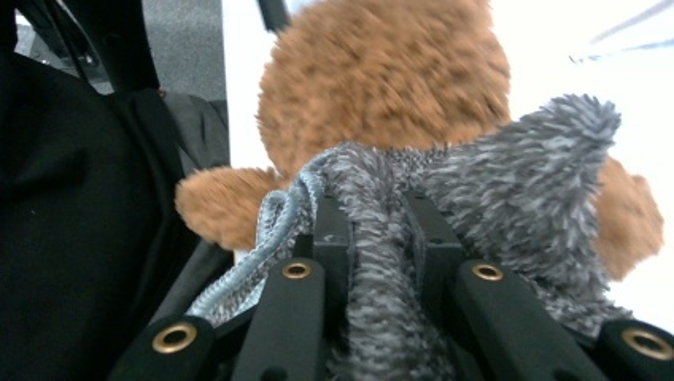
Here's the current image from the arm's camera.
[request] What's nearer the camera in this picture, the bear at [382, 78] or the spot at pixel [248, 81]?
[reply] the bear at [382, 78]
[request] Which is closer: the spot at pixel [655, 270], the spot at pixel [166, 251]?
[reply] the spot at pixel [655, 270]
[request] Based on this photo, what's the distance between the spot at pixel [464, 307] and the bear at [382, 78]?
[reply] 120 millimetres
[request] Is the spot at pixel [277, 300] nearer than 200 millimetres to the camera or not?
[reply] yes
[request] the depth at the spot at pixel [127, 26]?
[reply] 421 millimetres
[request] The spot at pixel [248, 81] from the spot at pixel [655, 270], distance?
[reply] 312 millimetres
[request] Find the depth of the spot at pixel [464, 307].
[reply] 66 millimetres
